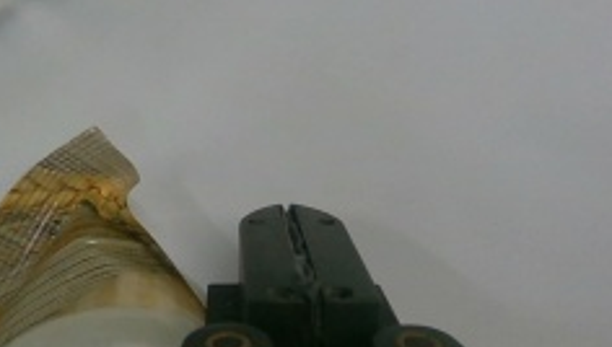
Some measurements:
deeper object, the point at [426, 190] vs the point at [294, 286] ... the point at [426, 190]
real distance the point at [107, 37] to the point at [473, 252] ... 9.8 centimeters
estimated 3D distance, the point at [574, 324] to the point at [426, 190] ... 4.1 centimeters
